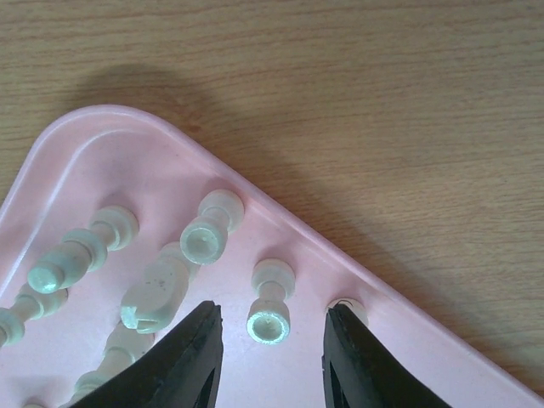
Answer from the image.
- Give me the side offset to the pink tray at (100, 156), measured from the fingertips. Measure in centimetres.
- Measured sideways from the fingers, the position of the pink tray at (100, 156) is 6 cm left.
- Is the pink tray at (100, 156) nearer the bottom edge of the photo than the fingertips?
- No.
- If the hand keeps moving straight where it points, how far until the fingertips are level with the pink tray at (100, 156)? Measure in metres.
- The along-axis distance from the fingertips to the pink tray at (100, 156) works out to 0.04 m.
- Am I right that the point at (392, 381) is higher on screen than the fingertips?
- No.
